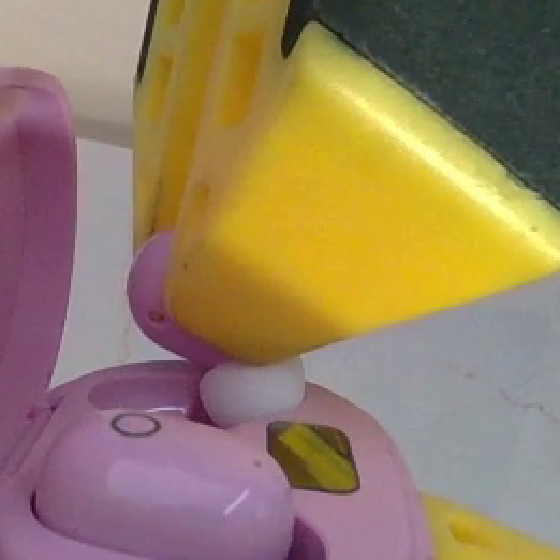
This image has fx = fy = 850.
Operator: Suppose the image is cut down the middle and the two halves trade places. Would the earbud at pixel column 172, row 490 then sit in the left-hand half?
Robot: no
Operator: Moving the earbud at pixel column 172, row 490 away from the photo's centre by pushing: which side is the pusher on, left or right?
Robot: right
